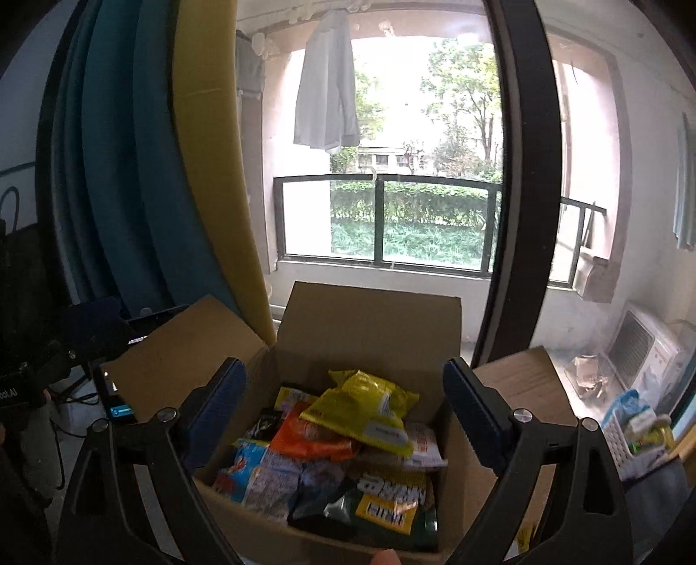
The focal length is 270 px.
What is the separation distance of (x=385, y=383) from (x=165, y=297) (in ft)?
1.248

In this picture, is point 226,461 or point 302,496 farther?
point 226,461

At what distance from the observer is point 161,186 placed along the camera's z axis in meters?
0.274

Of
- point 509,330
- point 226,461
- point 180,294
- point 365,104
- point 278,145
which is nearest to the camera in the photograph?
point 226,461

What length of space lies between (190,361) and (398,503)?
0.283 metres

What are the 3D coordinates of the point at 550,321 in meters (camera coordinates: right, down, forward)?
(1.515, 0.277, 1.523)

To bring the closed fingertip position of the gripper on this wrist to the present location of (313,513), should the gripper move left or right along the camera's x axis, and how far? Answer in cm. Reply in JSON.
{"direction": "left", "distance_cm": 3.2}

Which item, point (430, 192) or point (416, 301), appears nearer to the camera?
point (416, 301)

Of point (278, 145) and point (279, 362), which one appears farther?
point (278, 145)

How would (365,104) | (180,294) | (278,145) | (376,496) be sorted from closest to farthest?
(376,496) < (180,294) < (365,104) < (278,145)

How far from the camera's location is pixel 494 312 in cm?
34.1

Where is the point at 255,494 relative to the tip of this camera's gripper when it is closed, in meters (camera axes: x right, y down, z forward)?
(-0.088, 0.172, 0.065)

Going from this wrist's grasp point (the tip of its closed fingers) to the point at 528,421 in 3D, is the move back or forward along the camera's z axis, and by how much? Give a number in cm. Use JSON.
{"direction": "back", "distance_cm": 6.9}

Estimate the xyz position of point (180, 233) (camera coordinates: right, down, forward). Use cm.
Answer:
(-21.9, -6.9, 31.0)

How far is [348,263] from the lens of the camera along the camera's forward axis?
191.3cm

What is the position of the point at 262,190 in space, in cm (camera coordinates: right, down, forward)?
(-56.2, -65.4, 174.1)

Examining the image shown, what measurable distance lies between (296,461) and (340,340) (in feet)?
0.577

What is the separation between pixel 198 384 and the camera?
0.260m

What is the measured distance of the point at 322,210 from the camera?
73.19 inches

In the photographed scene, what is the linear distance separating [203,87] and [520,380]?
1.606 feet

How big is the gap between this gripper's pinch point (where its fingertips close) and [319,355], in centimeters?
24.6

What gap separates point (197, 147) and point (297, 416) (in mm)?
353

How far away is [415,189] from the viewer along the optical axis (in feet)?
5.328

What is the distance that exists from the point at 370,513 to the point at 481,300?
5.637ft

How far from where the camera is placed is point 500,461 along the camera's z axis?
56 mm

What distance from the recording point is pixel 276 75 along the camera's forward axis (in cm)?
136.1

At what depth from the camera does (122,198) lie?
30.4 cm
